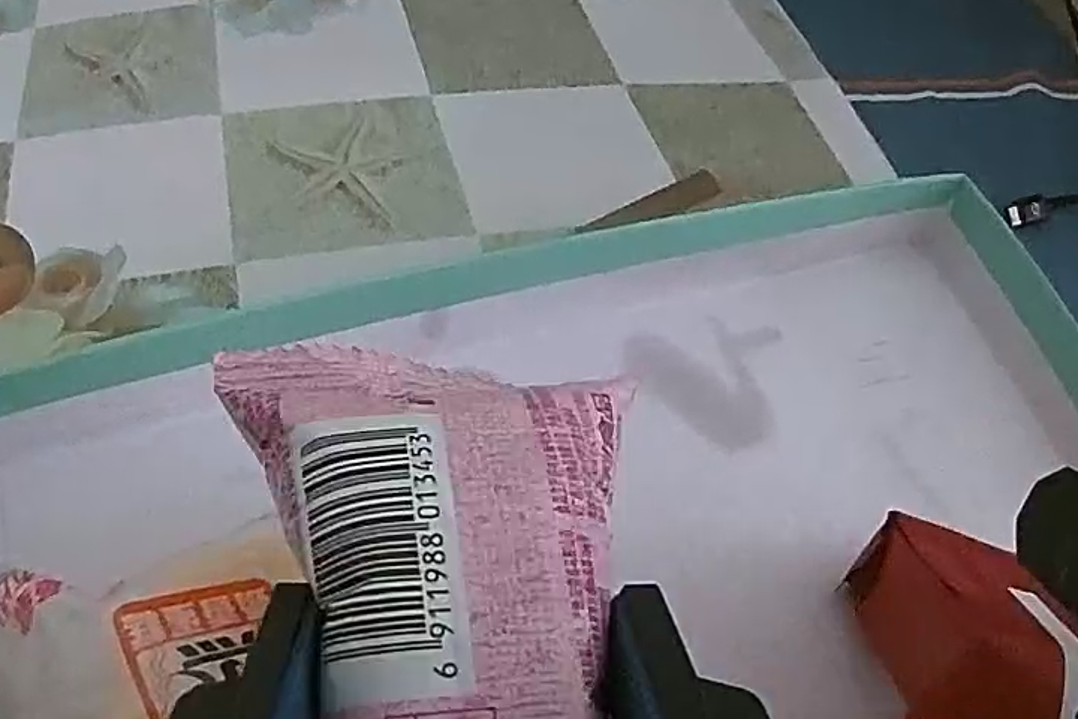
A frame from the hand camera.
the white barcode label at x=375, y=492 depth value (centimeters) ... 11.3
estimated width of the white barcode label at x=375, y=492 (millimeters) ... 19
